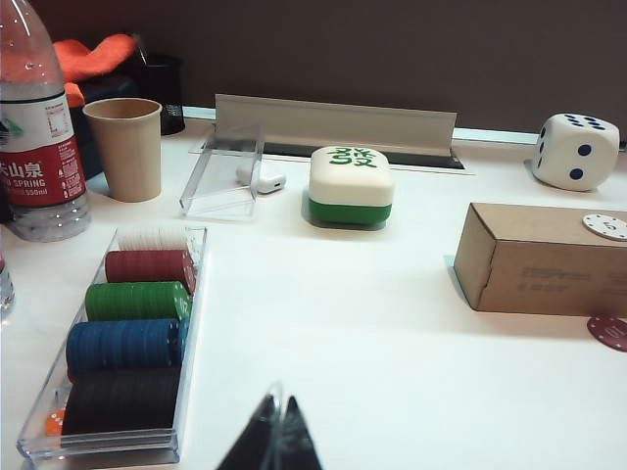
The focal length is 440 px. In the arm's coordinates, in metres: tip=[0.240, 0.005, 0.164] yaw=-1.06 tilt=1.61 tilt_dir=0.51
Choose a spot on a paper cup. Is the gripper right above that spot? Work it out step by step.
Paper cup: pixel (124, 122)
Going straight down, the gripper lands: below the image
Gap right in the image ≈ -0.180 m
Gap up in the image ≈ 0.361 m
Image right, in the arm's axes = (cos(yaw), sin(yaw)) = (cos(-1.06), sin(-1.06)) = (0.489, -0.872)
Image up, in the arm's axes = (-sin(yaw), cos(yaw)) = (0.872, 0.489)
Move = gap right * image right + gap up * image up = -0.180 * (0.489, -0.872) + 0.361 * (0.872, 0.489) = (0.227, 0.333) m
New position = tip + move = (0.240, 0.005) + (0.227, 0.333) = (0.467, 0.338) m
Distance to move = sqrt(0.227^2 + 0.333^2) = 0.403 m
Lined up (within 0.02 m)? 0.403 >= 0.02, so no
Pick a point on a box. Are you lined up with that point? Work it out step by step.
Box: pixel (525, 259)
Going straight down, the gripper lands: below the image
Gap right in the image ≈ 0.165 m
Gap up in the image ≈ 0.226 m
Image right, in the arm's axes = (cos(yaw), sin(yaw)) = (cos(-1.06), sin(-1.06)) = (0.489, -0.872)
Image up, in the arm's axes = (-sin(yaw), cos(yaw)) = (0.872, 0.489)
Move = gap right * image right + gap up * image up = 0.165 * (0.489, -0.872) + 0.226 * (0.872, 0.489) = (0.278, -0.033) m
New position = tip + move = (0.240, 0.005) + (0.278, -0.033) = (0.518, -0.028) m
Distance to move = sqrt(0.278^2 + (-0.033)^2) = 0.280 m
Lined up (within 0.02 m)? 0.280 >= 0.02, so no
